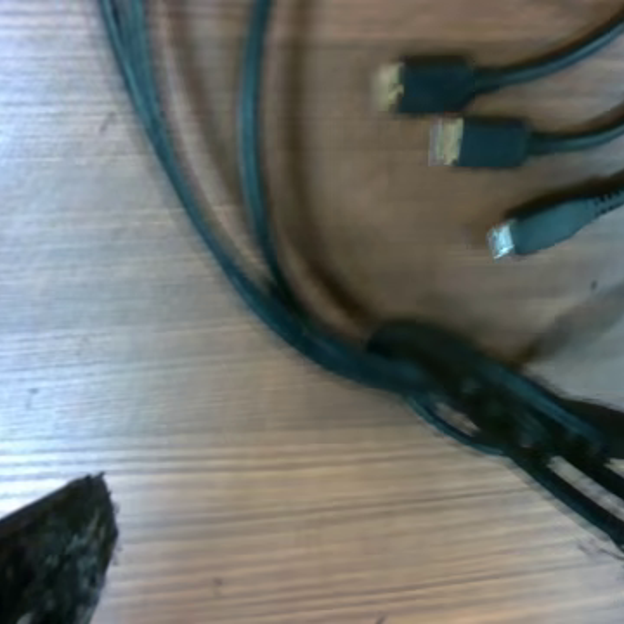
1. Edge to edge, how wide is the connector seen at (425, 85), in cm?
1.4 cm
